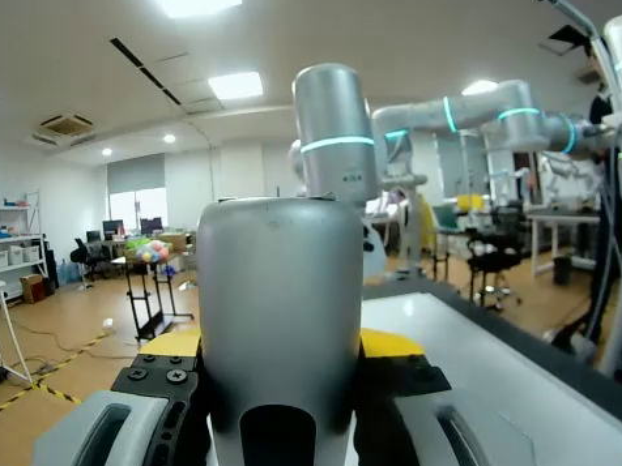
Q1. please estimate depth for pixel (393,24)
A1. 1953 mm or so.

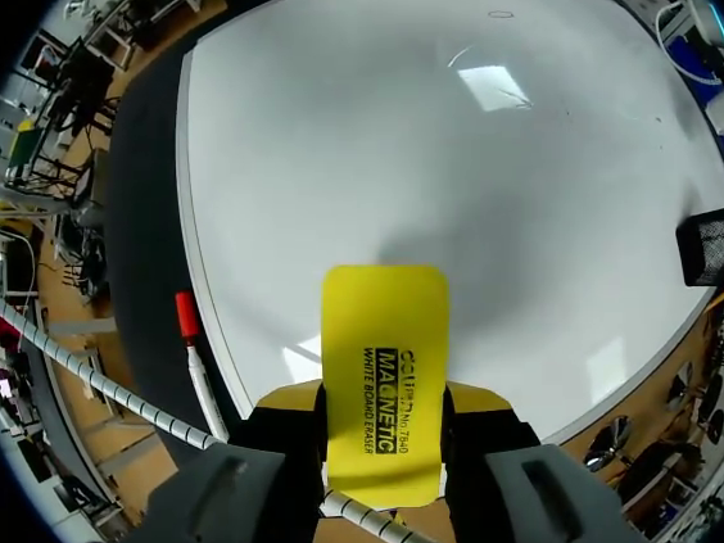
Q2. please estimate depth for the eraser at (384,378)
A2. 90 mm or so.

